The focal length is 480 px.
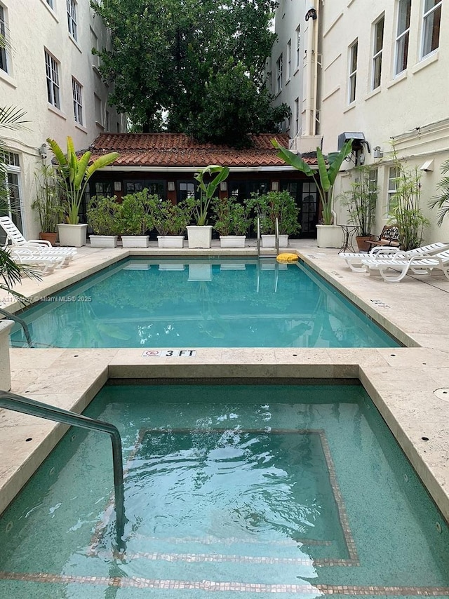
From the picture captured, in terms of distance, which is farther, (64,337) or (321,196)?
(321,196)

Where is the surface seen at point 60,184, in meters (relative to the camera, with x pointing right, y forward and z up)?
(-5.35, 15.56, 3.75)

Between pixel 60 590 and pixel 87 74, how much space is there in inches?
817

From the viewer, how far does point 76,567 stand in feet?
7.82

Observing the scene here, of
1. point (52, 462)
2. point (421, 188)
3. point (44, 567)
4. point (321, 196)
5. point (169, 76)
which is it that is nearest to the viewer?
point (44, 567)

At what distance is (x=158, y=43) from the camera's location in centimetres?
1997

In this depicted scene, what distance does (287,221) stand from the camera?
52.3 feet

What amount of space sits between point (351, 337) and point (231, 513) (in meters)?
3.94

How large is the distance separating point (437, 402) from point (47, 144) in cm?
1498

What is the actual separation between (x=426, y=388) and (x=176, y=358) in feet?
7.46

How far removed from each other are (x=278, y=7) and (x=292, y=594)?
83.4ft

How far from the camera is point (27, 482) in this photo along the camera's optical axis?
2.89 metres

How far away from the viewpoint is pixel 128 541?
2.58 m

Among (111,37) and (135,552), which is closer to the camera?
(135,552)

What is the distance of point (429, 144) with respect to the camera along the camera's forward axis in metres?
10.5

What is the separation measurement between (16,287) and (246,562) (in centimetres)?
705

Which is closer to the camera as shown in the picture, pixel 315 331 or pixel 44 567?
pixel 44 567

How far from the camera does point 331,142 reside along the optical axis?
57.4 ft

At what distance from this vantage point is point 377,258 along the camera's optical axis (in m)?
9.35

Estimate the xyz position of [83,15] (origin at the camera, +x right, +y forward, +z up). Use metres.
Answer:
(-5.53, 18.73, 11.17)

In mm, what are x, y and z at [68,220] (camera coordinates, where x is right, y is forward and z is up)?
(-5028, 15336, 2542)

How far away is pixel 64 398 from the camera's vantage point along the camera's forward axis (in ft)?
12.3

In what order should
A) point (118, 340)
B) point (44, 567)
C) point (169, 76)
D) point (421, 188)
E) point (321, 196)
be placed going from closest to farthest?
point (44, 567) < point (118, 340) < point (421, 188) < point (321, 196) < point (169, 76)
